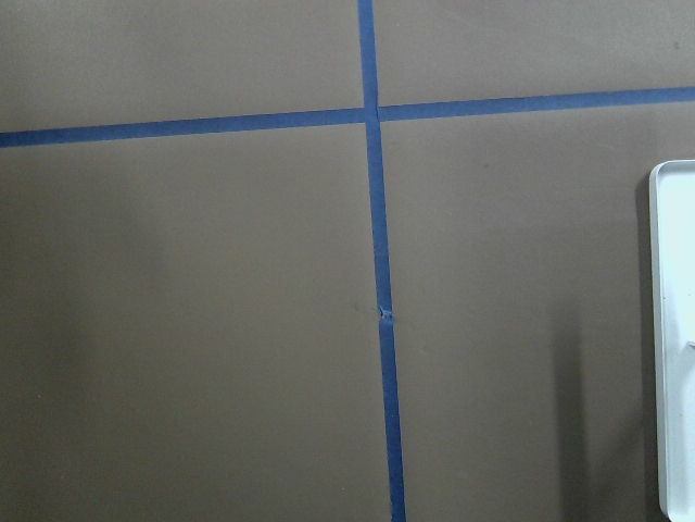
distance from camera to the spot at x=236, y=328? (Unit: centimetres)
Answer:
33.7 cm, roughly.
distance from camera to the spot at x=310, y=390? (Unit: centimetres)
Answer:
33.8 cm, roughly.
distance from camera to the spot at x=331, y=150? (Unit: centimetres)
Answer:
33.5 cm, roughly.
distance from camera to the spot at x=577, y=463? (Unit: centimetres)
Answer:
33.9 cm, roughly.
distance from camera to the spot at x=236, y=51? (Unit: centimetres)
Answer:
33.3 cm, roughly.
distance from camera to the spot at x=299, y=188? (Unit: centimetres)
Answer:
33.5 cm, roughly.
